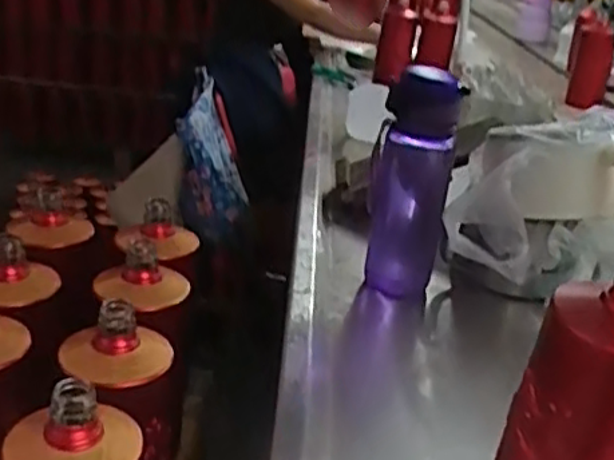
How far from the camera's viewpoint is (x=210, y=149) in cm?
137.1

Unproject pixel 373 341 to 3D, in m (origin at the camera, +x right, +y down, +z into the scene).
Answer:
(0.066, 0.110, 0.768)

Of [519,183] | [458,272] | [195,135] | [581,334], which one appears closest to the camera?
[581,334]

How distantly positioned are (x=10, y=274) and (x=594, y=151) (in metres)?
0.548

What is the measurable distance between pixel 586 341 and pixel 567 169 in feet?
1.193

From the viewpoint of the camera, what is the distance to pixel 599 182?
779 mm

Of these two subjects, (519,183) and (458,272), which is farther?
(458,272)

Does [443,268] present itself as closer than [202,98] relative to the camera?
Yes

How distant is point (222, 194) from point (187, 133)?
0.142m

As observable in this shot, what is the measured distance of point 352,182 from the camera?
3.482 feet

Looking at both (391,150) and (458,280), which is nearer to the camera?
(391,150)

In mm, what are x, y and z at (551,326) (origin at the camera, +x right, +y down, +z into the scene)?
(140, 55, 446)

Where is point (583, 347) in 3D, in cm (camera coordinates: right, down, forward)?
(15.6, 6.6, 44.0)

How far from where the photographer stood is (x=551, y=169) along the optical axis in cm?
76.4

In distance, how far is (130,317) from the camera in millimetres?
554

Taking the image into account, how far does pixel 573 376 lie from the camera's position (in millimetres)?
442

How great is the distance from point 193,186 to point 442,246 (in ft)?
2.189

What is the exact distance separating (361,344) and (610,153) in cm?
30.9

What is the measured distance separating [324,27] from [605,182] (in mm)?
1470

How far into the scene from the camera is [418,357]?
764mm

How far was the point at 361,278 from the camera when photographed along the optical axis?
841 mm

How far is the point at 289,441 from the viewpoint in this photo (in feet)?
1.861

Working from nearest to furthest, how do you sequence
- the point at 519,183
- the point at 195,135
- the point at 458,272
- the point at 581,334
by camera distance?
the point at 581,334
the point at 519,183
the point at 458,272
the point at 195,135
